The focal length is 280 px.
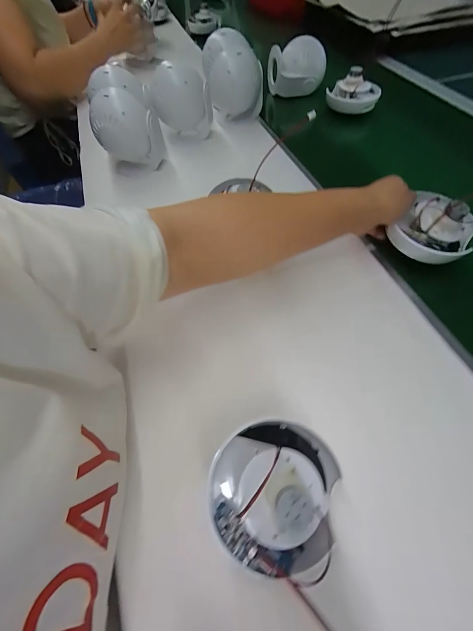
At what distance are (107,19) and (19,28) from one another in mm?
310

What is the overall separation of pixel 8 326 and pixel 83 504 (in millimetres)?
120

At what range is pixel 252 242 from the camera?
0.934 ft

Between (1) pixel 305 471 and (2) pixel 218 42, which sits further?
(2) pixel 218 42

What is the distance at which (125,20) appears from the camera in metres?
0.727

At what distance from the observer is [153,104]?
1.832 feet

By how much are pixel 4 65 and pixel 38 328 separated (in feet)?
2.741

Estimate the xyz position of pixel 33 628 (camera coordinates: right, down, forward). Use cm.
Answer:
(-10.4, 16.1, 14.5)

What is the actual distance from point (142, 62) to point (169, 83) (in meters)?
0.477

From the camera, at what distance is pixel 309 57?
1.996 feet

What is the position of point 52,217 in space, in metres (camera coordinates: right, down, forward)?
(-0.123, -0.065, 0.189)

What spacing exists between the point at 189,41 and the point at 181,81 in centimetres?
73.2

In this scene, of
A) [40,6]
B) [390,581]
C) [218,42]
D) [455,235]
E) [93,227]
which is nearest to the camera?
[93,227]

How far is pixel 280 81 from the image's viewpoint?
2.168 ft

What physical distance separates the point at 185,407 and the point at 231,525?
0.528ft

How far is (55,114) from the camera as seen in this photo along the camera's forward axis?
2.662 ft

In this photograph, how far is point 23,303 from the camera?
0.562 ft

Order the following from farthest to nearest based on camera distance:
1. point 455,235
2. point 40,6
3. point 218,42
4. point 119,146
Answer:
point 40,6 → point 218,42 → point 119,146 → point 455,235

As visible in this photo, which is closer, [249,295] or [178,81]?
[249,295]

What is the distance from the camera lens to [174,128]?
601 millimetres

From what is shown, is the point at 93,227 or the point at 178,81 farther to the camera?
the point at 178,81

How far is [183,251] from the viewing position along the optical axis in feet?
0.863

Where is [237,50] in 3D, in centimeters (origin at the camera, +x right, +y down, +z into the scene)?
(0.3, -48.4, 51.7)
